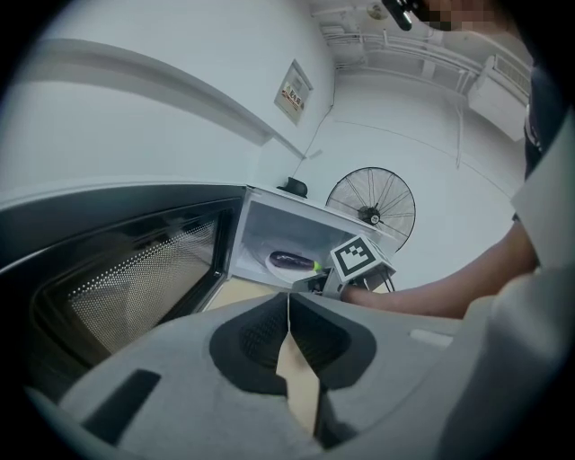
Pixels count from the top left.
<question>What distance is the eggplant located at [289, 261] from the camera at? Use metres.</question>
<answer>0.394 metres</answer>
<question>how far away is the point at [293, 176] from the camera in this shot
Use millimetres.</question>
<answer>1742 millimetres</answer>
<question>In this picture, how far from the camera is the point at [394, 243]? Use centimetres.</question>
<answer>30.8 centimetres</answer>
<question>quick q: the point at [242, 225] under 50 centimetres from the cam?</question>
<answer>Yes</answer>
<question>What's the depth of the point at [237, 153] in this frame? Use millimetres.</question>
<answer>1033 millimetres</answer>
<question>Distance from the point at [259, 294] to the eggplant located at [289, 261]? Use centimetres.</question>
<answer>12.6 centimetres</answer>
